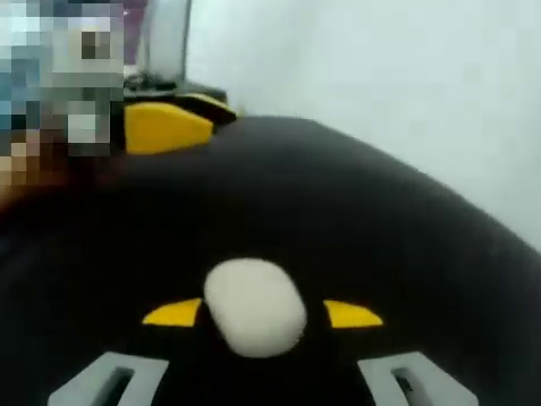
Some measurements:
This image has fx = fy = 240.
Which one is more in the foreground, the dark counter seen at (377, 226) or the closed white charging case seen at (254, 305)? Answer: The closed white charging case.
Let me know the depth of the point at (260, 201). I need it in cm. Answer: 24.2 cm.
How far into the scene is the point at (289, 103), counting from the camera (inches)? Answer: 29.0 in.
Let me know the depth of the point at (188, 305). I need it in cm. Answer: 9.9 cm.
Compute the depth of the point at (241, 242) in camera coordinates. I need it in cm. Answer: 18.5 cm.
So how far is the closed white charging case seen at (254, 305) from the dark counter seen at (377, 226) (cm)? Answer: 16.7 cm.
